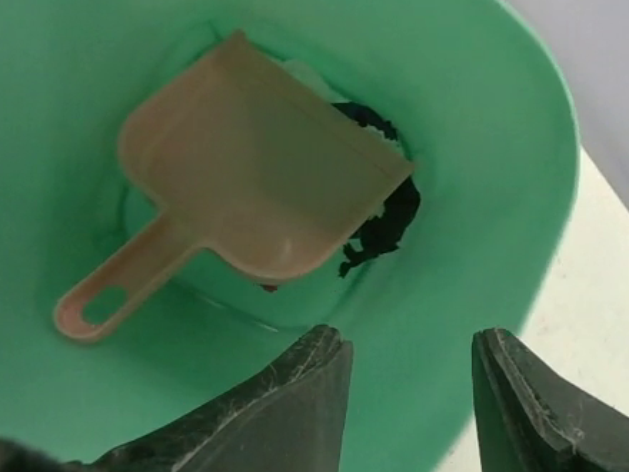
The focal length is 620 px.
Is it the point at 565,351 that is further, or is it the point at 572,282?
the point at 572,282

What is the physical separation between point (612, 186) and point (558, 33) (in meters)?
0.204

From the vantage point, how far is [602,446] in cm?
7.3

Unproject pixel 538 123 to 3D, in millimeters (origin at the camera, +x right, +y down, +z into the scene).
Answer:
(69, -35, 184)

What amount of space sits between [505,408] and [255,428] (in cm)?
4.0

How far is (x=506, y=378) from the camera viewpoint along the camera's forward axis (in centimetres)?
10.3

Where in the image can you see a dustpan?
(249, 168)

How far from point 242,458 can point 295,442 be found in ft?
0.053

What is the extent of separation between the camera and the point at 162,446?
8.0 cm

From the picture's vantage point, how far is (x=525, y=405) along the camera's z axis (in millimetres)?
89

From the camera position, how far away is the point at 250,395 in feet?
0.328

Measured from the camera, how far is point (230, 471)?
0.067 metres

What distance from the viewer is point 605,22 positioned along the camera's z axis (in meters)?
0.685

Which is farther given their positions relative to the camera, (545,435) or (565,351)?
(565,351)

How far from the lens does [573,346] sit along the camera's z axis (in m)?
0.577

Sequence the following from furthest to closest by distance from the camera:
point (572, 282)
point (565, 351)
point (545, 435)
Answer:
point (572, 282), point (565, 351), point (545, 435)

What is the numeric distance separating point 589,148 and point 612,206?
0.095 meters

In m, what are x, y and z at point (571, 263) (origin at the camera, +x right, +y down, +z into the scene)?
(0.273, 0.029, 0.628)

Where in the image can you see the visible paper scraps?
(385, 218)
